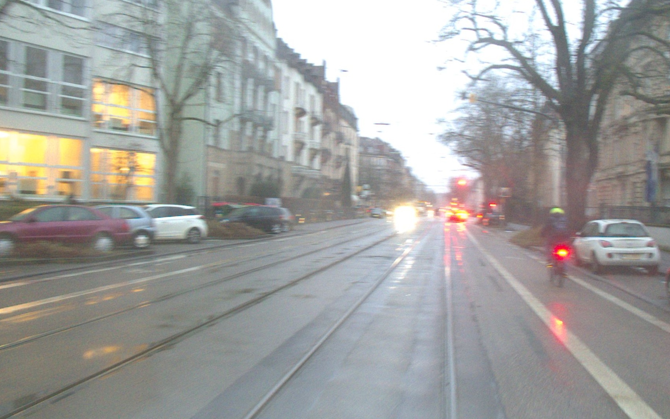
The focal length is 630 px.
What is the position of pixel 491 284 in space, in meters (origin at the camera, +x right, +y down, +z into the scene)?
(3.32, 1.50, 13.46)

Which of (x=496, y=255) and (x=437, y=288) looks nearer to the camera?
(x=437, y=288)

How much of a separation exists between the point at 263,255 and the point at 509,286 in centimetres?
841

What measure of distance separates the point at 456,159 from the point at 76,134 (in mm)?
54737

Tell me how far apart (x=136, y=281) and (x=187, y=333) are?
4997 millimetres

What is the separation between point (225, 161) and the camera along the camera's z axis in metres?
49.3

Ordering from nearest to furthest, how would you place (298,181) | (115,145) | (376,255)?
(376,255) < (115,145) < (298,181)

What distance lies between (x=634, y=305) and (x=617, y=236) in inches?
269

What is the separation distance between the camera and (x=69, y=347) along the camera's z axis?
6.51 metres

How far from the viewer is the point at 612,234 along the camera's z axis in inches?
703

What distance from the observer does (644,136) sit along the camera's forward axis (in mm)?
48964

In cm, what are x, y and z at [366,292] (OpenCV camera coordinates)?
(57, 143, 1152)

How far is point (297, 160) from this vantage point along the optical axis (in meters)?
71.9

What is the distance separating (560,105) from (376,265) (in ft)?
40.9

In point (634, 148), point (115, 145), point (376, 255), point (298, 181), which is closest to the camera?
point (376, 255)

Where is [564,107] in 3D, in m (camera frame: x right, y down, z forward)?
(9.03, -3.82, 24.86)

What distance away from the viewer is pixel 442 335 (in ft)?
25.6

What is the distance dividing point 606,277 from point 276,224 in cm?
2144

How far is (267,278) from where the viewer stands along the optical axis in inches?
514

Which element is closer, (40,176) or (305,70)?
(40,176)

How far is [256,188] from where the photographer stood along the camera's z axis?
45.9m

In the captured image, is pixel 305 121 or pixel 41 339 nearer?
pixel 41 339

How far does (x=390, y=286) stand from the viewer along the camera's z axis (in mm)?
12431
